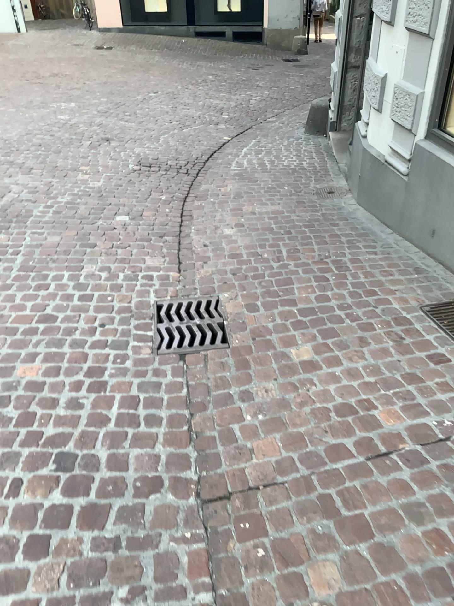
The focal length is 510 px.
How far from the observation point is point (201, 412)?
2.09 m

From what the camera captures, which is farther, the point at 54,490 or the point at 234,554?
the point at 54,490

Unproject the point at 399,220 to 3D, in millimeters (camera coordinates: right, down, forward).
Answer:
(1168, -513, 3410)

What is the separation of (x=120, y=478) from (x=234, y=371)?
734 millimetres

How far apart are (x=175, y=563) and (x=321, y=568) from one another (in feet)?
1.43

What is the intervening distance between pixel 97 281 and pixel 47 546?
1711mm

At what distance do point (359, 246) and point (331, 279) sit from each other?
0.52 meters

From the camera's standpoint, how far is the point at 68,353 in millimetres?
2416

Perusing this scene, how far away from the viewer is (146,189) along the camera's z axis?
4.41 meters

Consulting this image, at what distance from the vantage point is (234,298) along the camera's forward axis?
288 cm

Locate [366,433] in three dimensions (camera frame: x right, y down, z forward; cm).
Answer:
(53, 52, 193)

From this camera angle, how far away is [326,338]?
249cm

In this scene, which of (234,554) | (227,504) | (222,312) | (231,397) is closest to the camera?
(234,554)

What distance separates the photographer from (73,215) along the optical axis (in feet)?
12.7

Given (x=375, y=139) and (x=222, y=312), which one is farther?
(x=375, y=139)

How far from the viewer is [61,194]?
4.25 metres

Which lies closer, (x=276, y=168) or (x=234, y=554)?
(x=234, y=554)

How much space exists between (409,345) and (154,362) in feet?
3.96

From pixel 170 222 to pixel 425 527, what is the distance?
277 centimetres

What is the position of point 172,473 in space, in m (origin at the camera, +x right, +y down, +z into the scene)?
(-0.19, 0.63, 1.81)

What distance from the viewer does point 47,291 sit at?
2.91 meters

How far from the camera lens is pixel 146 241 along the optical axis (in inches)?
139

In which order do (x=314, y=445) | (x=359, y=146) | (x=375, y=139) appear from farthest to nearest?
(x=359, y=146) > (x=375, y=139) > (x=314, y=445)
